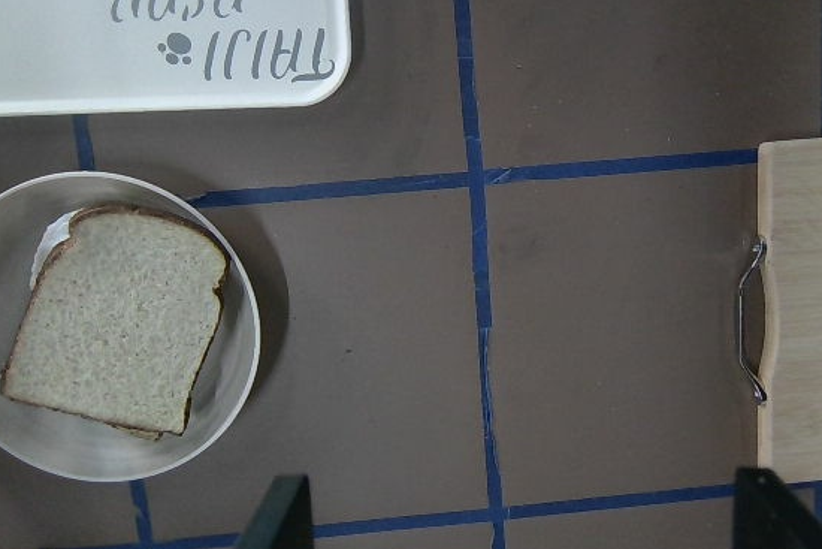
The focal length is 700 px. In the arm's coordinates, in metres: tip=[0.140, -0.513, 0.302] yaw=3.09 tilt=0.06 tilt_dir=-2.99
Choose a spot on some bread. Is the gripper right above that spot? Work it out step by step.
Bread: at (120, 325)
Going straight down, the gripper lands at: (459, 278)
Gap right in the image ≈ -0.205 m
Gap up in the image ≈ -0.016 m
Image right, in the arm's axes = (cos(yaw), sin(yaw)) = (cos(3.09), sin(3.09)) = (-0.999, 0.052)
Image up, in the arm's axes = (-sin(yaw), cos(yaw)) = (-0.052, -0.999)
Move = gap right * image right + gap up * image up = -0.205 * (-0.999, 0.052) + (-0.016) * (-0.052, -0.999) = (0.206, 0.005) m
Target = tip + move = (0.140, -0.513) + (0.206, 0.005) = (0.346, -0.508) m
Distance to move = sqrt(0.206^2 + 0.005^2) = 0.206 m
Lined up (within 0.02 m)? 0.206 >= 0.02, so no
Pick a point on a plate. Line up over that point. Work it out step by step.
Plate: at (72, 446)
Going straight down, the gripper lands at: (459, 278)
Gap right in the image ≈ -0.255 m
Gap up in the image ≈ -0.102 m
Image right, in the arm's axes = (cos(yaw), sin(yaw)) = (cos(3.09), sin(3.09)) = (-0.999, 0.052)
Image up, in the arm's axes = (-sin(yaw), cos(yaw)) = (-0.052, -0.999)
Move = gap right * image right + gap up * image up = -0.255 * (-0.999, 0.052) + (-0.102) * (-0.052, -0.999) = (0.260, 0.089) m
Target = tip + move = (0.140, -0.513) + (0.260, 0.089) = (0.400, -0.424) m
Distance to move = sqrt(0.260^2 + 0.089^2) = 0.275 m
Lined up already (within 0.02 m)? 0.275 >= 0.02, so no
